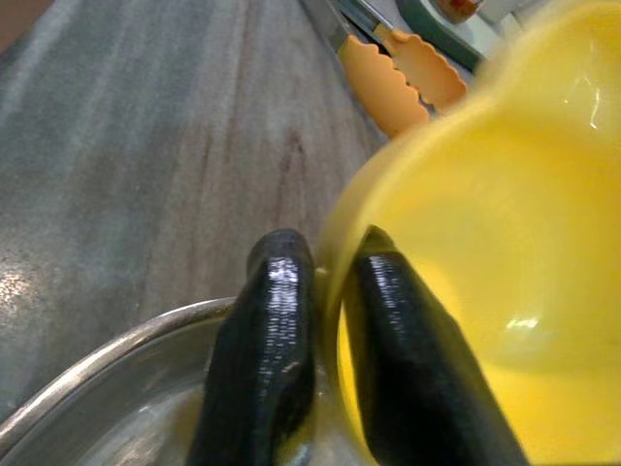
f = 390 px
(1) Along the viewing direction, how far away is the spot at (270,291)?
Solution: That's 2.6 in.
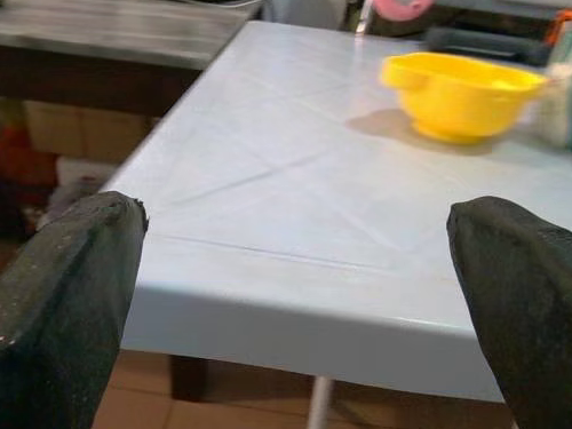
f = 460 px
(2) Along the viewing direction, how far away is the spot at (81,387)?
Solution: That's 2.7 in.
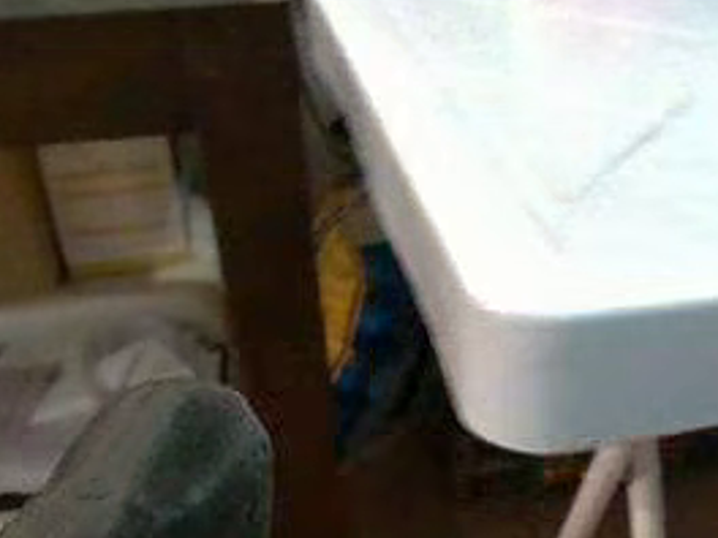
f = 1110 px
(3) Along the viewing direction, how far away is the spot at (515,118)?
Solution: That's 15.8 in.
